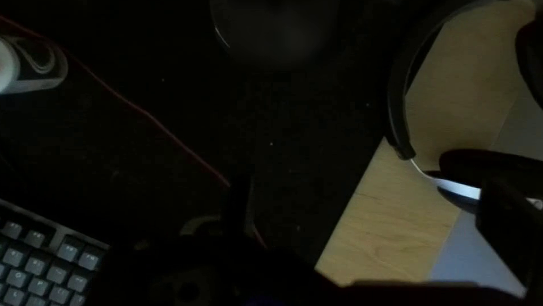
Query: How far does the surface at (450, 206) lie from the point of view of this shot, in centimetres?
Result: 45.0 cm
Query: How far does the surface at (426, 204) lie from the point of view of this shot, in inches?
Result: 17.5 in
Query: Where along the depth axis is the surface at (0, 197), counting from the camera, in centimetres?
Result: 36.2 cm
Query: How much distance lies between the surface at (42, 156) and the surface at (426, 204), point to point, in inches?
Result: 15.0 in
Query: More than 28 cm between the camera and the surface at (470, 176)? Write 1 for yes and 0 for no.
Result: 1
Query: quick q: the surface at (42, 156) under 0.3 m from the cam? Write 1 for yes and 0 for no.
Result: 0
